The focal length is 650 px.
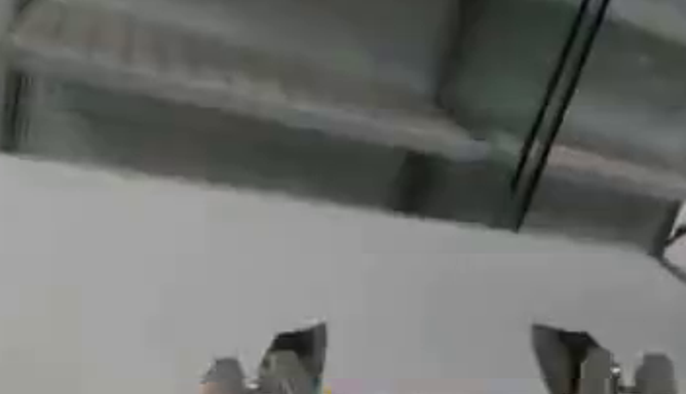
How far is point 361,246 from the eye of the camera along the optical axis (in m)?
0.576

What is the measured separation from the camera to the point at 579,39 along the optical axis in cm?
114.3

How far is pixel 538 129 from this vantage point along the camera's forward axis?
47.72 inches

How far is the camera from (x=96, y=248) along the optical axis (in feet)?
1.491

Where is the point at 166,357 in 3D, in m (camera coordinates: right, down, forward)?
(-0.099, 0.091, 0.374)

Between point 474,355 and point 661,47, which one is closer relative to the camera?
point 474,355

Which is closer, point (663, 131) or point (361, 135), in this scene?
point (361, 135)

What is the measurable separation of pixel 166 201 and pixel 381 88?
3.333ft

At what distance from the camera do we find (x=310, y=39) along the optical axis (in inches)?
58.93

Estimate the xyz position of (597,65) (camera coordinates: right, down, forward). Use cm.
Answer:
(70.5, -36.4, 172.0)

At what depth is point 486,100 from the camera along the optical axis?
138.6 cm

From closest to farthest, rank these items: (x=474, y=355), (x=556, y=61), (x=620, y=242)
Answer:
(x=474, y=355), (x=556, y=61), (x=620, y=242)

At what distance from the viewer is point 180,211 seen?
0.539 meters

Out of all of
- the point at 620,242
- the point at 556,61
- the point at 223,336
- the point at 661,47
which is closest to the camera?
the point at 223,336

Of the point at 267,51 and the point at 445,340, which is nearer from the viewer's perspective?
the point at 445,340

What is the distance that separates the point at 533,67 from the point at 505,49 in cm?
11.3

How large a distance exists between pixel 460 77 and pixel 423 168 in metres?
0.250

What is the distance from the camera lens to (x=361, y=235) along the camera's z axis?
0.598m

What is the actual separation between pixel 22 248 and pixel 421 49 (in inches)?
50.20

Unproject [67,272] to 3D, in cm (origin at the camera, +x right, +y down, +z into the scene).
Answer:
(-17.3, 4.7, 42.2)

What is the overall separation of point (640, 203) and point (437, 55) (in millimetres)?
859

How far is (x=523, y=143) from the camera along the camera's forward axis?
1.250m

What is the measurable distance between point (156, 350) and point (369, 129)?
0.888 metres
